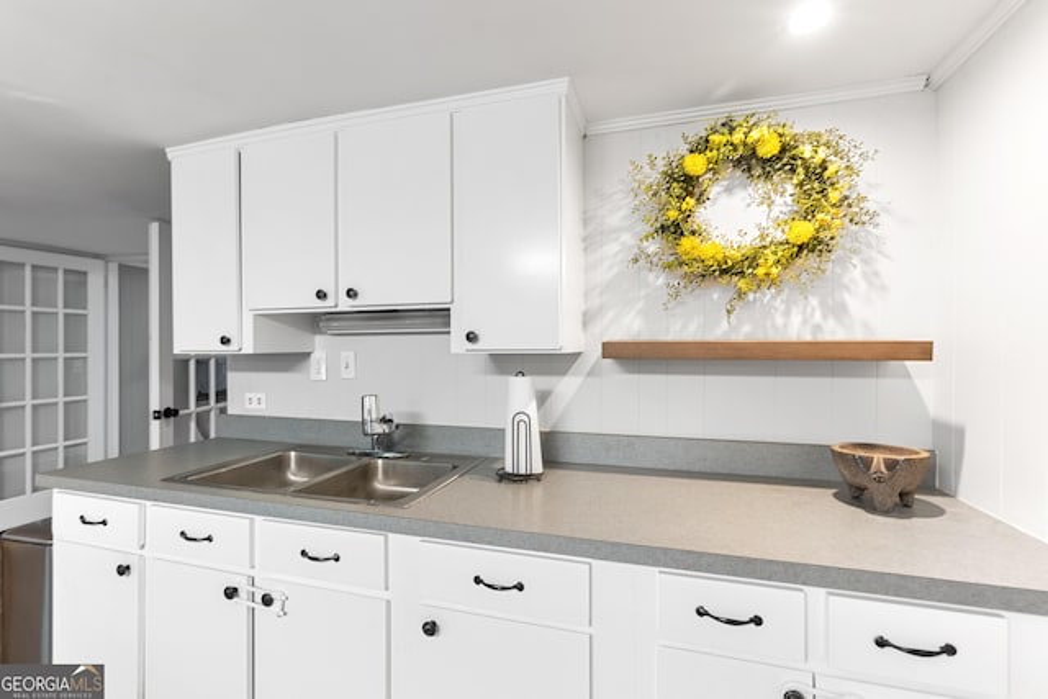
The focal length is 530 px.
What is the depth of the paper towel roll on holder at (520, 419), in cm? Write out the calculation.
Edges: (520, 371), (520, 480)
True size ≈ 34.8 cm
Apparent size = 480 − 371 = 109 px
Depth = focal length × true size ÷ apparent size = 530 × 34.8 ÷ 109 = 169.2 cm
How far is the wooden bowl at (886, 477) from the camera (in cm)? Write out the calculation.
Edges: (832, 459), (931, 459)
True size ≈ 25.3 cm
Apparent size = 931 − 832 = 99 px
Depth = focal length × true size ÷ apparent size = 530 × 25.3 ÷ 99 = 135.4 cm
